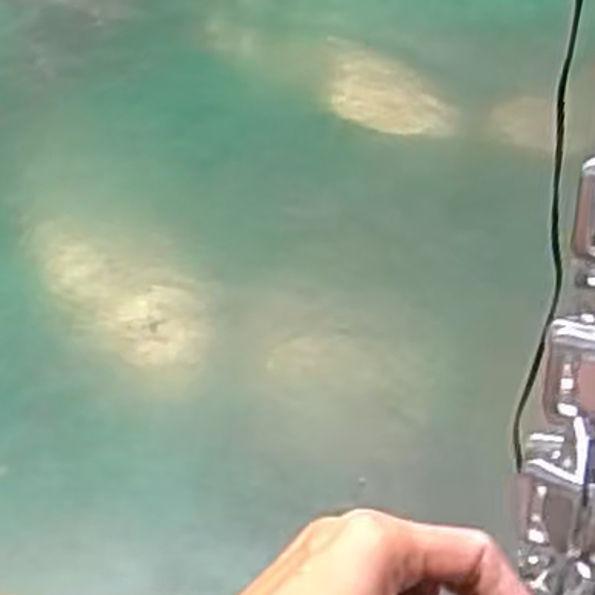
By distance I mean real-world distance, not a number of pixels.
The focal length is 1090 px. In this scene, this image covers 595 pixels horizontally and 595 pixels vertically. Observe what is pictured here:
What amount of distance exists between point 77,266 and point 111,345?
0.26 metres

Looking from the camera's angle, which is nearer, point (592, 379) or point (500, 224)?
point (592, 379)

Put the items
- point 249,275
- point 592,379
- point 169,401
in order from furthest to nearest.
point 249,275 > point 169,401 > point 592,379

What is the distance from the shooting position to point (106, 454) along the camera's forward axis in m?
1.82

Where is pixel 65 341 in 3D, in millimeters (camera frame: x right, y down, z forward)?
(-420, 78, 1993)

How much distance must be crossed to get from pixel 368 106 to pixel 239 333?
1044 mm

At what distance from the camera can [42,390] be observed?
1889mm

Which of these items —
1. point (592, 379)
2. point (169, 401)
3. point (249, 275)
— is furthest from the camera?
point (249, 275)

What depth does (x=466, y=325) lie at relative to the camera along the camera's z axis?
201.3cm

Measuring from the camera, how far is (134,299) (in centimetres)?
210.7

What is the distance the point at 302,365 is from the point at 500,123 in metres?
1.10

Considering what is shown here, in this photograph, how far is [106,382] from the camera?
192.7 cm

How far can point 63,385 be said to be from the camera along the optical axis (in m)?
1.90

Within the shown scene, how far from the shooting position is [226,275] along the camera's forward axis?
221.8cm

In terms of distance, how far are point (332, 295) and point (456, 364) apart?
1.049 ft

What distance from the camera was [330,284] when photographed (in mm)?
2193

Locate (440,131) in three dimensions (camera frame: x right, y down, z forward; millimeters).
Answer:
(380, -441, 2867)

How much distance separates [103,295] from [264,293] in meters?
0.31

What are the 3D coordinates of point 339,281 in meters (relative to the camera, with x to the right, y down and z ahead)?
(0.085, -0.034, 2.203)

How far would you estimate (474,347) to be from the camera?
1974 millimetres

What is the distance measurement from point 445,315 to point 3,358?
0.81 meters

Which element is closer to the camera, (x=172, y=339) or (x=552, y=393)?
(x=552, y=393)

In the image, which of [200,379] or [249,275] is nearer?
[200,379]
